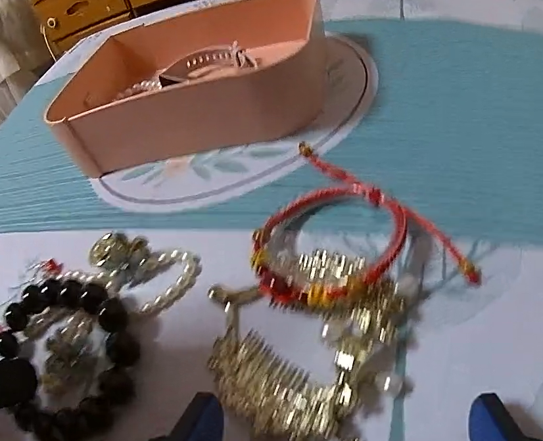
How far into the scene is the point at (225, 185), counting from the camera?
20.9 centimetres
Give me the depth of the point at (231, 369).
14.2 centimetres
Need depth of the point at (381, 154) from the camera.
19.5 centimetres
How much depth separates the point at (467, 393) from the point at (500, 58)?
12.3 centimetres
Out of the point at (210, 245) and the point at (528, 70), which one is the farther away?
the point at (528, 70)
